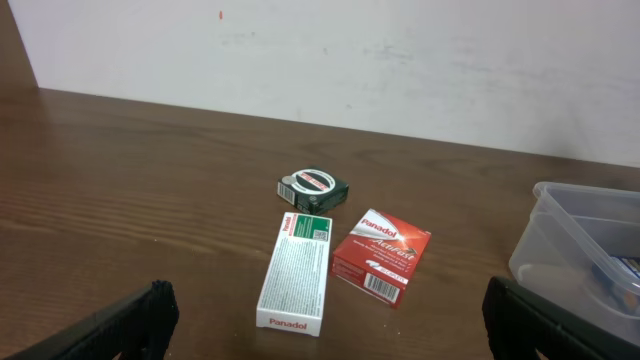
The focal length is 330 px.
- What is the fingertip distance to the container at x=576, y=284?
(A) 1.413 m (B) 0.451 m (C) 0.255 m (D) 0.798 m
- (C)
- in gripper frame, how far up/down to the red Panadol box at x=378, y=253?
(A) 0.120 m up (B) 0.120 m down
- (B)
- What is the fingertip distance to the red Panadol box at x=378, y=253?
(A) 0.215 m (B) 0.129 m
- (A)
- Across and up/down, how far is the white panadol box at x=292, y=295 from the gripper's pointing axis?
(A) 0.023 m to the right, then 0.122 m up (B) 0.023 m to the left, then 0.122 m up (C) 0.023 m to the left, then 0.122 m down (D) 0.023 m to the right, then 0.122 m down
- (C)
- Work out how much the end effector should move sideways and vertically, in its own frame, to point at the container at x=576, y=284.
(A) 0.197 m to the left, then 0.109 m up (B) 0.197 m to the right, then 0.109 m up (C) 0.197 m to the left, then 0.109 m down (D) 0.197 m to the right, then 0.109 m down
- (D)
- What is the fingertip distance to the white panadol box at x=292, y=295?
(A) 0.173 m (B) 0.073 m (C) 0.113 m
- (A)
